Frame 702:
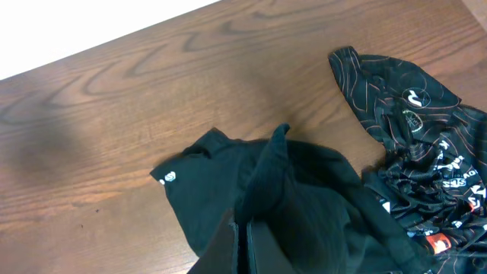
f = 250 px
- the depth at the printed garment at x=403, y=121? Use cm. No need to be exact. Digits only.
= 41
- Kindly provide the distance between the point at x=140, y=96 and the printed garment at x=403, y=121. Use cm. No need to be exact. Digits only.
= 50
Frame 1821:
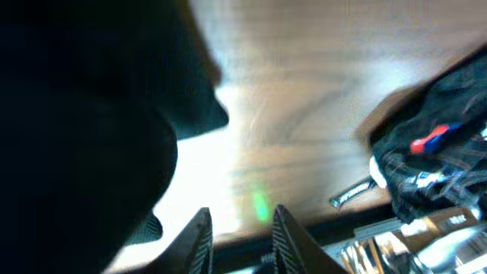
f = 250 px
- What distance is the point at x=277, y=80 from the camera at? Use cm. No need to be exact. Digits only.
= 13
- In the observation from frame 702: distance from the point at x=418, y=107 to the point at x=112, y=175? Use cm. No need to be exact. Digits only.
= 57
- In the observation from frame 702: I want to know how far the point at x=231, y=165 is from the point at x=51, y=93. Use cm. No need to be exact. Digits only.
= 45
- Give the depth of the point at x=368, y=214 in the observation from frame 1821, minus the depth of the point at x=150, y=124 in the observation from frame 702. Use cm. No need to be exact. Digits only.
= -18
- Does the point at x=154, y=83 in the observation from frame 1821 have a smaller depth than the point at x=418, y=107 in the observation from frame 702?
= Yes.
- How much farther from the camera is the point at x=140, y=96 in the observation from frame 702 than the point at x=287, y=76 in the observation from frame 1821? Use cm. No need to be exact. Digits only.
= 39
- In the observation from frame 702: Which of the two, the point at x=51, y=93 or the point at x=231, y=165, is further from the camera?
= point at x=51, y=93
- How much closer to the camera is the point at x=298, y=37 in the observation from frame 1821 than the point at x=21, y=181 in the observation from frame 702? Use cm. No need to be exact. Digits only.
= 38
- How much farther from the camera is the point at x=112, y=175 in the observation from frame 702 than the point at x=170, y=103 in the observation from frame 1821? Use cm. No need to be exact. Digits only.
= 36
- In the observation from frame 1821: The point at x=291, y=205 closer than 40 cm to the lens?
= Yes.
